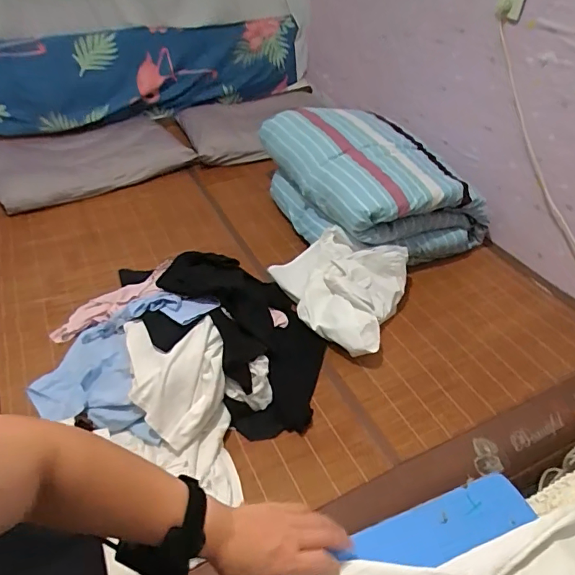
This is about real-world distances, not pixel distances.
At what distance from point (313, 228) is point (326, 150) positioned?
0.811 ft

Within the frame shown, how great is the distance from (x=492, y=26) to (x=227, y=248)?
1.095 meters

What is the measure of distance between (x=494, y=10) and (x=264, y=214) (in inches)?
36.58

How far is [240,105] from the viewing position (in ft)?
7.258

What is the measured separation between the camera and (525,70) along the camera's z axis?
48.84 inches

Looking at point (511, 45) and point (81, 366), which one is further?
point (511, 45)

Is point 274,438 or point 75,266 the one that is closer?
point 274,438

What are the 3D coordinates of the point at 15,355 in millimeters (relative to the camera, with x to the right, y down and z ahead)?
(-696, 174, 1195)

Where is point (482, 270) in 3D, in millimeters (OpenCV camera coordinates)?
(596, -52, 1422)

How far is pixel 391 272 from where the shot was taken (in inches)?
49.19

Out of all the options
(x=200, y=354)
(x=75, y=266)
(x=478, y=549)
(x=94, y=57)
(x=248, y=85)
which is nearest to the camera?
(x=478, y=549)

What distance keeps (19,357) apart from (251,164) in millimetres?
1140

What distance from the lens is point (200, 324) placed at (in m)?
1.006

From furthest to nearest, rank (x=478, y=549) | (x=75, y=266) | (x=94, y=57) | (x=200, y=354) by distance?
(x=94, y=57) > (x=75, y=266) > (x=200, y=354) > (x=478, y=549)

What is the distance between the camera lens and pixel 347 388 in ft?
3.620

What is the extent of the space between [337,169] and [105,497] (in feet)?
3.941

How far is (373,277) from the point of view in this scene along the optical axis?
1252mm

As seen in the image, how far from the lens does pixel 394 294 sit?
1.246 meters

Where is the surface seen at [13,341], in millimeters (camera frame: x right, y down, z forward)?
(-729, 144, 1240)

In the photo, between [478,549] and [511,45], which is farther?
[511,45]

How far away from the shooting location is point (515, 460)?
996mm

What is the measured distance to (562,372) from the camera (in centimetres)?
112.7

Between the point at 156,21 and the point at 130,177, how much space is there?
72.6cm
